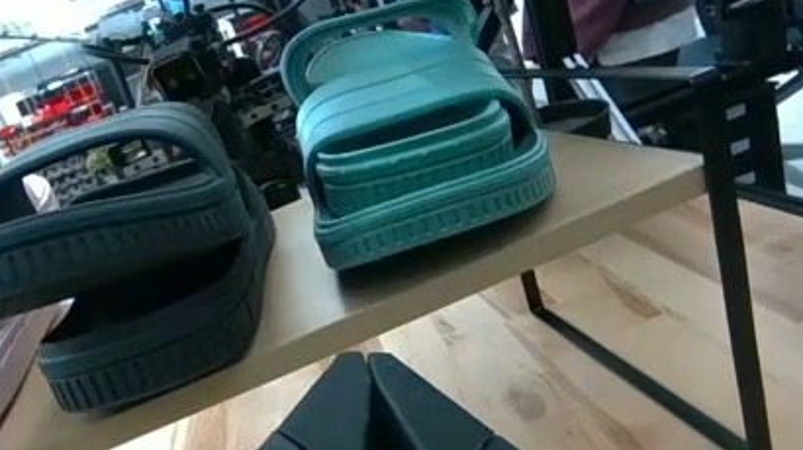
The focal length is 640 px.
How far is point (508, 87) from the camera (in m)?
0.259
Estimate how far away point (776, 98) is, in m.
0.856
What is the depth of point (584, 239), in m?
0.252
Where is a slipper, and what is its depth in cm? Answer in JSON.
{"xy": [424, 145], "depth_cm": 24.3}
